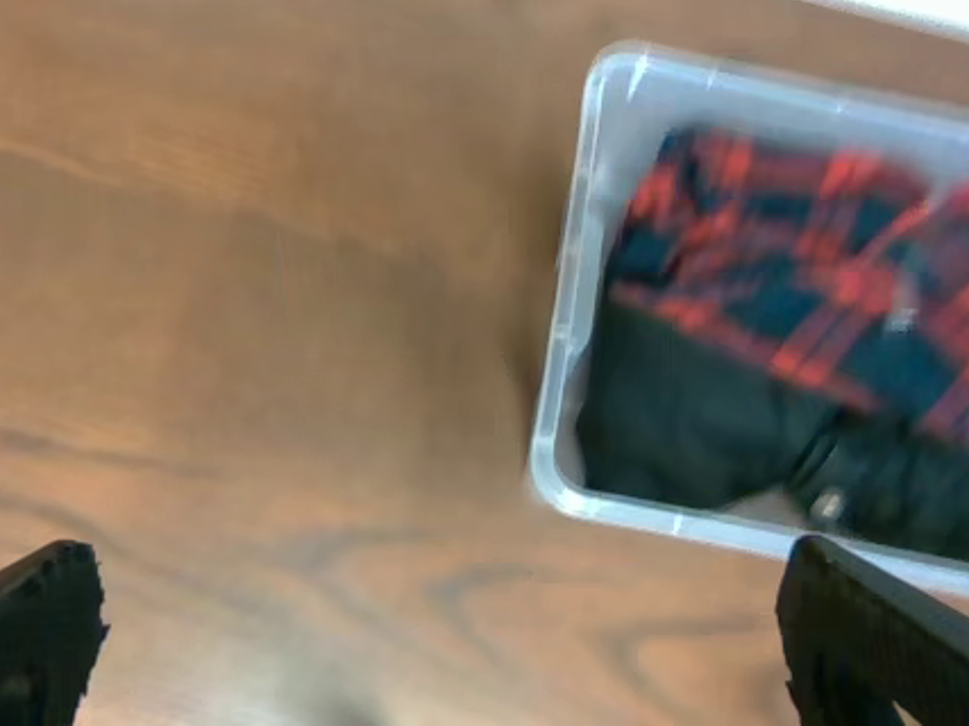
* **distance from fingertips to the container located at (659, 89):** 432 millimeters
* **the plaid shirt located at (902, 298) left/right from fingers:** Right by 278 millimeters
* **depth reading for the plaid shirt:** 427 millimeters
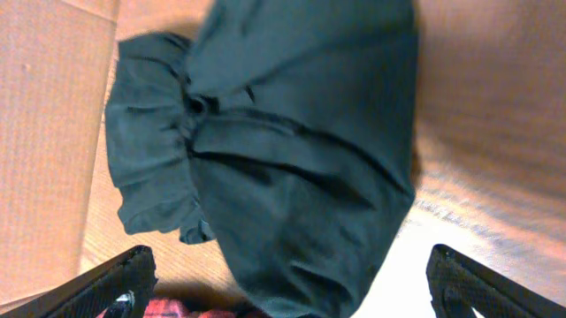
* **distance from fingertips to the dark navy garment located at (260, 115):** 117 millimeters
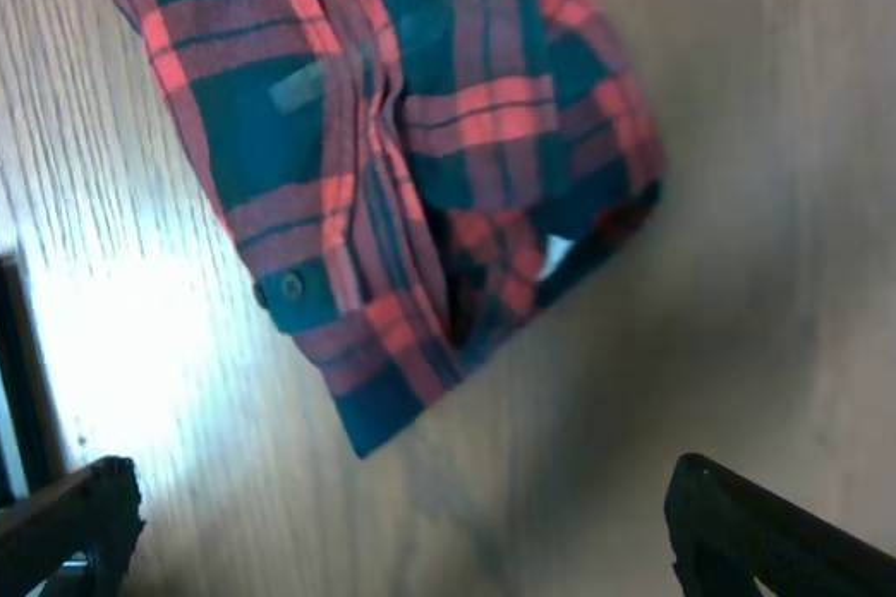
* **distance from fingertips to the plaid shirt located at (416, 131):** 156 millimeters
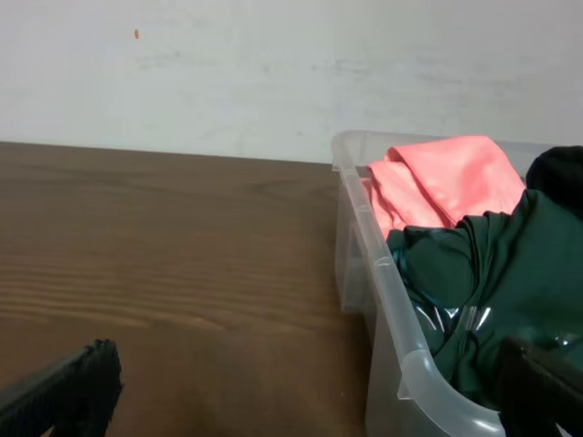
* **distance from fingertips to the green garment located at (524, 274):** 160 millimeters
